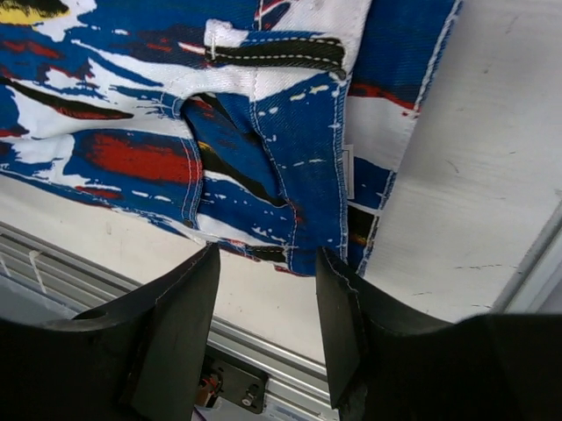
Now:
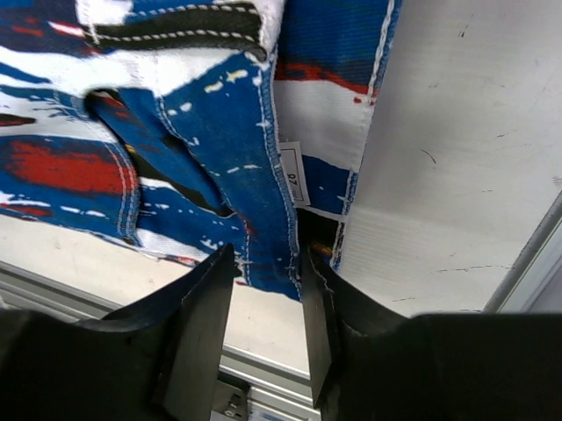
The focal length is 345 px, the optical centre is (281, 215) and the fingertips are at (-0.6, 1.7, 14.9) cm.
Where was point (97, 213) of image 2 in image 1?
[163, 198]
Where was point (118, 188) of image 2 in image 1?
[184, 178]
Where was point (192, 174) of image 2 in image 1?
[260, 166]
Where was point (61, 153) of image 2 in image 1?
[138, 145]
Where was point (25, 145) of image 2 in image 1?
[106, 137]
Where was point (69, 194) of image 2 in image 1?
[140, 181]
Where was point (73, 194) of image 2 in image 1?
[143, 181]
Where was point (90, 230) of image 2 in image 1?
[154, 212]
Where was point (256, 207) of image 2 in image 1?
[311, 196]
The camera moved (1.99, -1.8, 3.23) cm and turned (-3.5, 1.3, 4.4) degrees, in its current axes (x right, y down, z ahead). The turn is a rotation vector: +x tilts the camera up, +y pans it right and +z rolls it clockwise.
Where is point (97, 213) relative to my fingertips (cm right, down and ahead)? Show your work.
Match in image 1: (163, 198)
Lens distortion: small
Corrected for the turn = (163, 198) rotated by (3.5, -1.3, -4.4) degrees = (152, 186)
Parallax in x = 152 - 97 = 55 px
Pixels from centre = 152 - 281 = -129 px
Depth = (focal length * move right - pixels from centre * move ahead) / parallax = (345 * 1.99 - (-129) * 3.23) / 55 = (686.55 - (-416.67)) / 55 = 1103.22 / 55 = 20.1 cm
Right of the camera = (x - centre x) * depth / focal length = (97 - 281) * 20.1 / 345 = -10.7 cm
Down from the camera = (y - centre y) * depth / focal length = (213 - 215) * 20.1 / 345 = -0.1 cm
Offset = (right, down, depth) - fingertips = (-10.7, -0.1, 20.1) - (-0.6, 1.7, 14.9) = (-10.1, -1.8, 5.2) cm
Between the fingers? no
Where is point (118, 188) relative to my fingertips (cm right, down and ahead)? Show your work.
Match in image 1: (184, 178)
Lens distortion: small
Corrected for the turn = (184, 178) rotated by (3.5, -1.3, -4.4) degrees = (171, 164)
Parallax in x = 171 - 118 = 53 px
Pixels from centre = 171 - 281 = -110 px
Depth = (focal length * move right - pixels from centre * move ahead) / parallax = (345 * 1.99 - (-110) * 3.23) / 53 = (686.55 - (-355.3)) / 53 = 1041.85 / 53 = 19.7 cm
Right of the camera = (x - centre x) * depth / focal length = (118 - 281) * 19.7 / 345 = -9.3 cm
Down from the camera = (y - centre y) * depth / focal length = (188 - 215) * 19.7 / 345 = -1.5 cm
Offset = (right, down, depth) - fingertips = (-9.3, -1.5, 19.7) - (-0.6, 1.7, 14.9) = (-8.7, -3.2, 4.8) cm
Between the fingers? no
